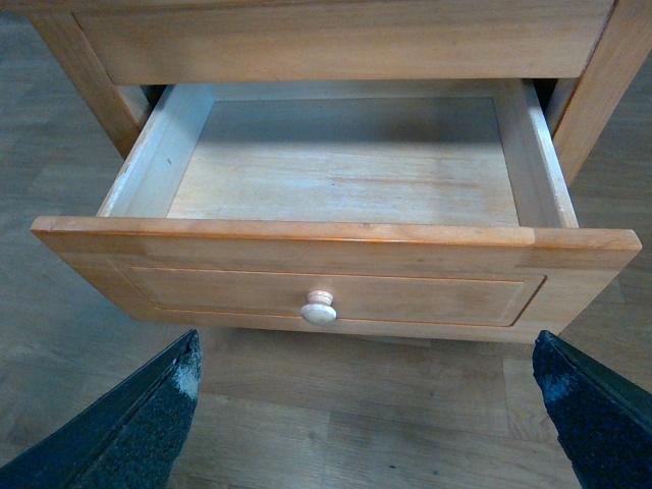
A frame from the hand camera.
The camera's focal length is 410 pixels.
What's the forward offset of the drawer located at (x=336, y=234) from the fingertips along the tool axis? Answer in cm.
13.2
Is the fingertip distance to the small round knob shorter than 10 cm?
No
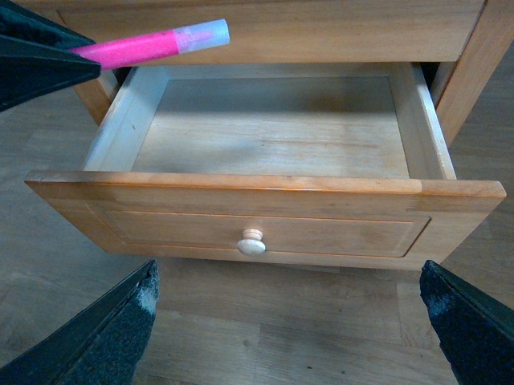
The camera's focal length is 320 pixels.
What's the forward offset of the drawer located at (x=265, y=228) from the fingertips along the tool axis? Answer in cm.
15.6
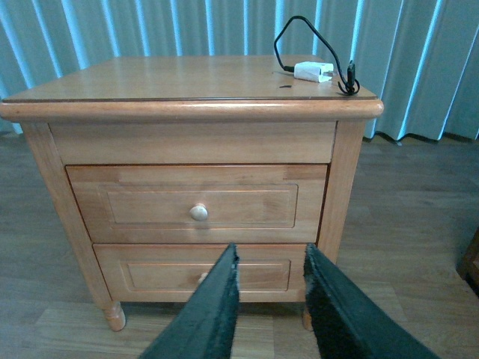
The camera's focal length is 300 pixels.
What's the forward offset of the white plug located at (x=313, y=72) from the fingertips along the tool axis? Answer in cm.
38.4
